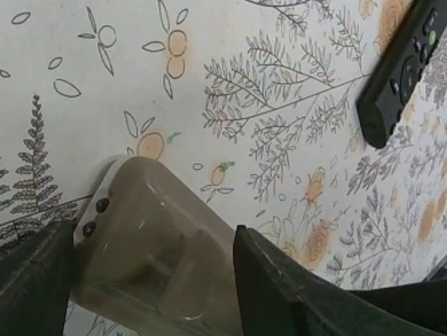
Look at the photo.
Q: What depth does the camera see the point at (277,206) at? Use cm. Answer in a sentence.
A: The range from the camera to the point at (277,206) is 25.7 cm.
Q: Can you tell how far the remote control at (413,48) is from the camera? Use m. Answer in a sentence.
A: The estimated depth of the remote control at (413,48) from the camera is 0.327 m.
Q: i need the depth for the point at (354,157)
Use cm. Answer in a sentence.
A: Relative to the camera, the point at (354,157) sits at a depth of 32.2 cm.
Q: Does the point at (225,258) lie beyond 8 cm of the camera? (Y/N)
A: Y
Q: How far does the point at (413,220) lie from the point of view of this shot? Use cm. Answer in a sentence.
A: In this image, the depth of the point at (413,220) is roughly 45.3 cm.
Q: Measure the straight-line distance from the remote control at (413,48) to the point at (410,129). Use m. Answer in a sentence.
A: In the real scene, the remote control at (413,48) and the point at (410,129) are separated by 0.082 m, point to point.
